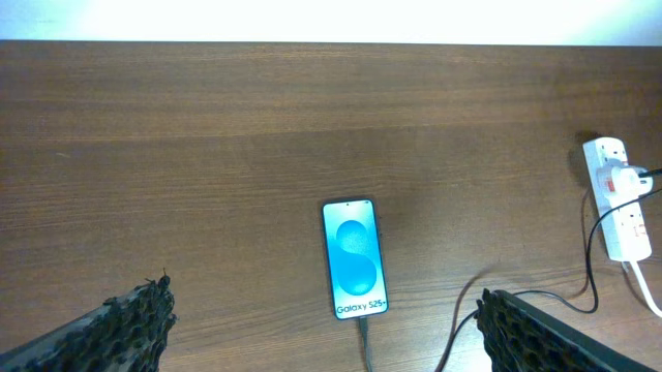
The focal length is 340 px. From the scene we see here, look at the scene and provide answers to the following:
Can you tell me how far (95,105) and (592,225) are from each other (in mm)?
790

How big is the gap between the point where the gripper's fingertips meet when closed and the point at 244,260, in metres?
0.38

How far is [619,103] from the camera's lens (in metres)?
0.63

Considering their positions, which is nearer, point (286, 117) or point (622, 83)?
point (286, 117)

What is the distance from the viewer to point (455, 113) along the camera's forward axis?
55.7 cm

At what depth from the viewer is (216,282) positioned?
43.6cm

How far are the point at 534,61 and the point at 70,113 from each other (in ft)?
2.47

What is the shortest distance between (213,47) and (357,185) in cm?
29.8

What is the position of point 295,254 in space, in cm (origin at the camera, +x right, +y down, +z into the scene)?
(-5.0, 9.3, 46.2)

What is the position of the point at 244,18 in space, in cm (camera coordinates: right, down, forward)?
(-12.2, -23.6, 46.7)

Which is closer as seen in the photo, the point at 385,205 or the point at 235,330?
the point at 235,330

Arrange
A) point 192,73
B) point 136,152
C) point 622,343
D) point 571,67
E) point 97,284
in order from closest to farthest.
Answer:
point 97,284 → point 136,152 → point 192,73 → point 622,343 → point 571,67

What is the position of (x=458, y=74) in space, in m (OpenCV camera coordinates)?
(0.218, -0.192, 0.574)

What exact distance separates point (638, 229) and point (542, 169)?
0.585 feet

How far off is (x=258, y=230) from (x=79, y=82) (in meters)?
0.32

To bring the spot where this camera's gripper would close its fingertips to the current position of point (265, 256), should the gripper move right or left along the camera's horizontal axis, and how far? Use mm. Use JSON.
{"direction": "left", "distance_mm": 89}

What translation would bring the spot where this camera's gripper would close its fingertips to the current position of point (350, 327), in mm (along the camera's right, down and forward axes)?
(26, 157, 361)

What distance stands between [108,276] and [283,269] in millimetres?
217

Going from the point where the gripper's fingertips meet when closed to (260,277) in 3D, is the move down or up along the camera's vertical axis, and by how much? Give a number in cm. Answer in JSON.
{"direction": "down", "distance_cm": 8.7}

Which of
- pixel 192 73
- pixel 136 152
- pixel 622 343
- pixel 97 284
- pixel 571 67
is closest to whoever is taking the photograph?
pixel 97 284

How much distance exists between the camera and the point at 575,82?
0.62 metres

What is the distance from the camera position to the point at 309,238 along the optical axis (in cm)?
47.0

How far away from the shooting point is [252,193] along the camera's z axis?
46.8 centimetres

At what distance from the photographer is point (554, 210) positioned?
55.6 cm

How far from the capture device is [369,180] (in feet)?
1.66

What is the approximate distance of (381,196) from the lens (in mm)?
503

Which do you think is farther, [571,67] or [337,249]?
[571,67]
